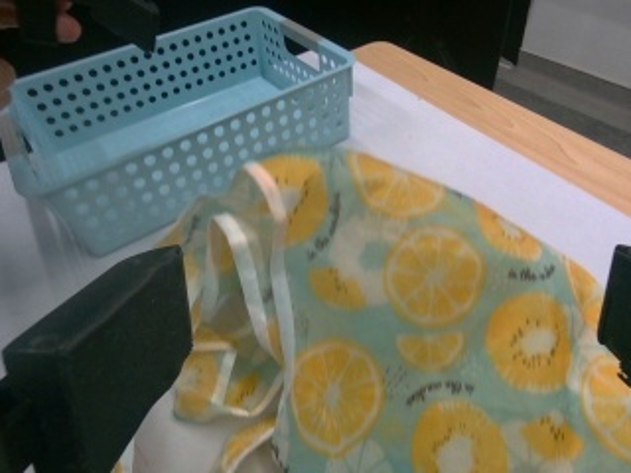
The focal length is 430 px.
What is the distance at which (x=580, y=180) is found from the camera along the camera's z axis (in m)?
0.388

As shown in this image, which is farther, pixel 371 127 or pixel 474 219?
pixel 371 127

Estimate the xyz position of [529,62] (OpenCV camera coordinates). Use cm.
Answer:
(87.7, -71.7, 167.4)

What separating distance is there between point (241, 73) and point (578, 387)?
0.510 metres

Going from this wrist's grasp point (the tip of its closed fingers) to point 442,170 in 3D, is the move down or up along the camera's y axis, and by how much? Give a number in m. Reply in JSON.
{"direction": "up", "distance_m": 0.068}

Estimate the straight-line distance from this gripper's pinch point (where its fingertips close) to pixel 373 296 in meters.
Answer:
0.102

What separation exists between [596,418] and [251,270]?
0.174 metres

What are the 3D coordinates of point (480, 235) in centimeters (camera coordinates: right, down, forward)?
(8.3, -0.1, 20.9)

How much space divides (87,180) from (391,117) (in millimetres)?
302

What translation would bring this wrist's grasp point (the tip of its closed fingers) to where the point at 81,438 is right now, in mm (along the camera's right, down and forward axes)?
(-50, 20, -52)

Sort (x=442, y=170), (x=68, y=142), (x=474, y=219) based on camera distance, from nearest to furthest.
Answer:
(x=474, y=219), (x=442, y=170), (x=68, y=142)

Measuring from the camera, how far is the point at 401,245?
209 mm

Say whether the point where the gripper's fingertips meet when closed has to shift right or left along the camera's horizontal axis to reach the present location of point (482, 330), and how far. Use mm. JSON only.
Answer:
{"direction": "right", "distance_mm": 64}

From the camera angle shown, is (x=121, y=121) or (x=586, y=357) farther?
(x=121, y=121)

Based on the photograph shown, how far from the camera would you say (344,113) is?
430mm

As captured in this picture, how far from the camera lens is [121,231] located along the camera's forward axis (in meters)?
0.374

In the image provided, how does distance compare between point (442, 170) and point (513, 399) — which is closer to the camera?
point (513, 399)

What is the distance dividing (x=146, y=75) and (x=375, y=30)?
3.593ft

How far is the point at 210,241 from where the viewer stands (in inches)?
8.61

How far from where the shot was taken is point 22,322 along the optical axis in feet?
1.137

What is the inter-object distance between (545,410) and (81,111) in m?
0.523

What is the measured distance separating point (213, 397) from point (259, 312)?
82mm

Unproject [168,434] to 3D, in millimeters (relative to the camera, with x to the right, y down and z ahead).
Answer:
(-89, 121, 269)

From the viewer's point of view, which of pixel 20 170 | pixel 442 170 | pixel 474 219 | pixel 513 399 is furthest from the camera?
pixel 442 170

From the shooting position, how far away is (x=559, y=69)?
1.578 metres

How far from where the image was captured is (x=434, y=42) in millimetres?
1426

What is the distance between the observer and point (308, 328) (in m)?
0.206
